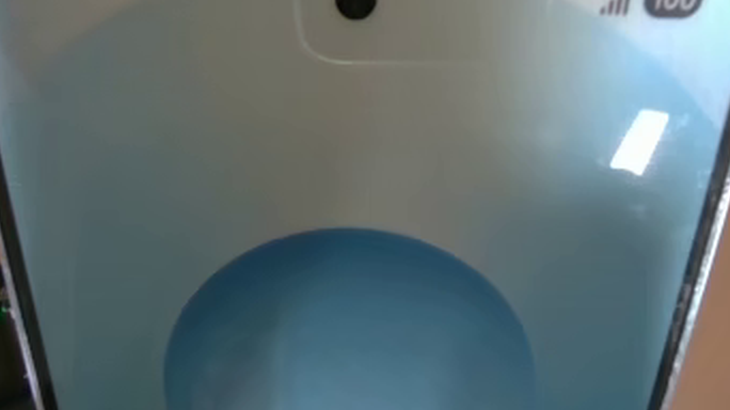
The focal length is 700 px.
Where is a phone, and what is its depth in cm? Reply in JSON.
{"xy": [359, 139], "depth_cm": 6.4}
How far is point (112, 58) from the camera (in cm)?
6.1
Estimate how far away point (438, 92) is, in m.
0.062
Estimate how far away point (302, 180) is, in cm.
6.6
